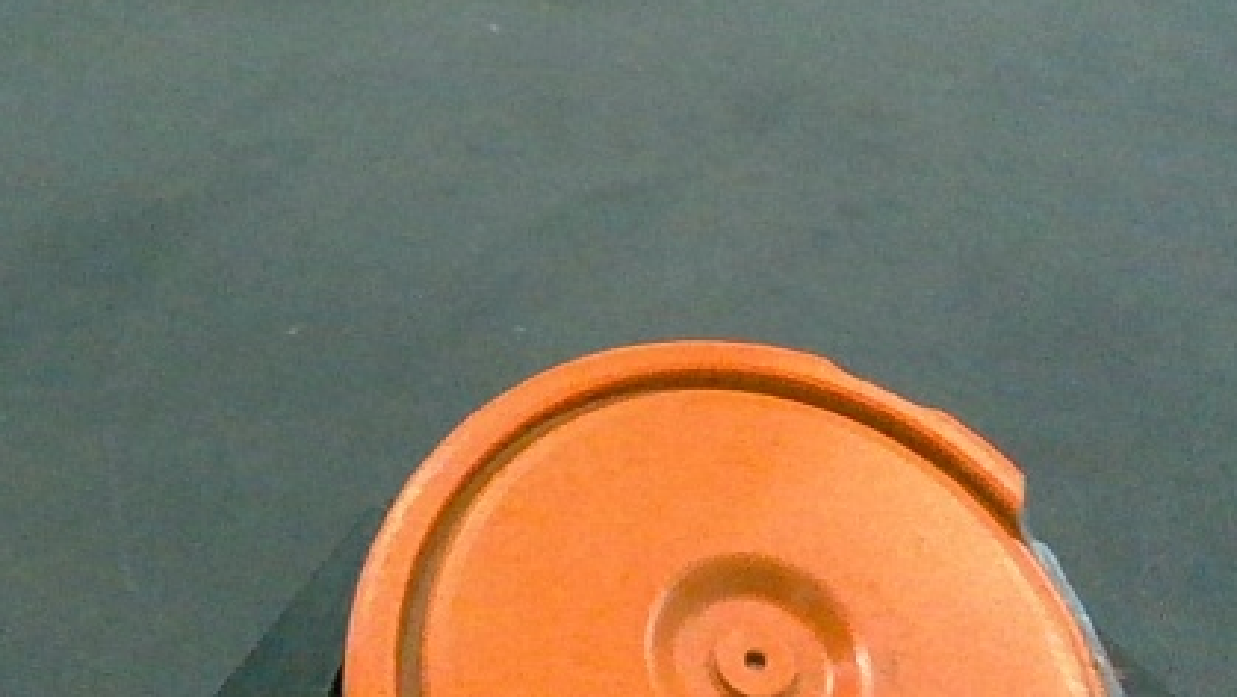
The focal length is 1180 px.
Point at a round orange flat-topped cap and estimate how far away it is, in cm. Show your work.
Position in the image: (721, 668)
Opposite edges: (349, 649), (1090, 649)
Apparent size = 1090 - 349 = 741 px
Real size ~ 4.5 cm
Depth = focal length * real size / apparent size = 1180 * 4.5 / 741 = 7.2 cm
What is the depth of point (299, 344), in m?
0.54
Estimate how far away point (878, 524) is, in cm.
6.9
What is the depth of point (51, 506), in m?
0.44
